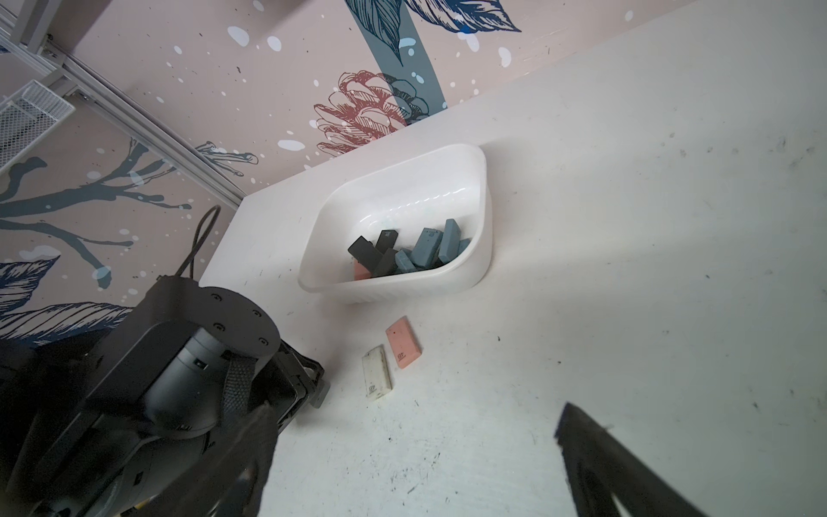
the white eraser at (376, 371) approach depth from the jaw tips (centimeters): 16
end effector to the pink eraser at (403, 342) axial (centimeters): 17
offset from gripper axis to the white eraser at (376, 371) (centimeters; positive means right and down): [-4, 15]
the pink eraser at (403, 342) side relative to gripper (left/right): left
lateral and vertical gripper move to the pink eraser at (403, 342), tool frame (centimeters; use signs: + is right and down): [-1, 13]
